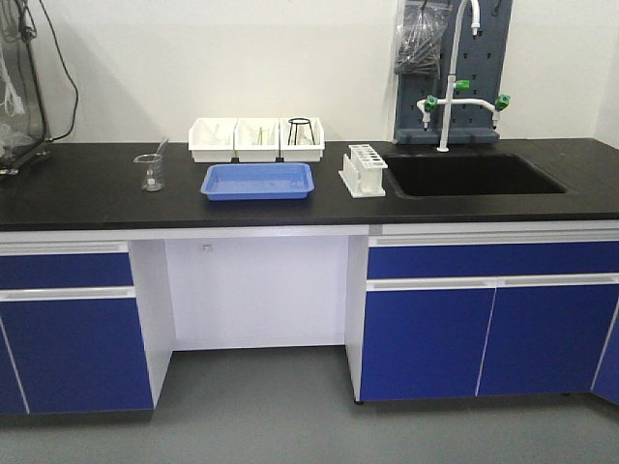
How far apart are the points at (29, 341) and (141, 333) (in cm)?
33.2
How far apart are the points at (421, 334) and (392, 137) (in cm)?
81.9
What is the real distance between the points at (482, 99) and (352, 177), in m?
0.781
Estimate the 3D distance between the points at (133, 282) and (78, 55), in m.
0.967
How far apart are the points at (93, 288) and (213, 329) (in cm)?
58.0
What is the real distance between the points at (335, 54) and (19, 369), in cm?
152.3
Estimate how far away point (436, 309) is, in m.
1.456
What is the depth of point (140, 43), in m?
1.795
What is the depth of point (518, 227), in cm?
137.0
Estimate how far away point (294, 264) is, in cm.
175.4
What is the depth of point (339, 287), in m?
1.813
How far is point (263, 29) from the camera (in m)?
1.769
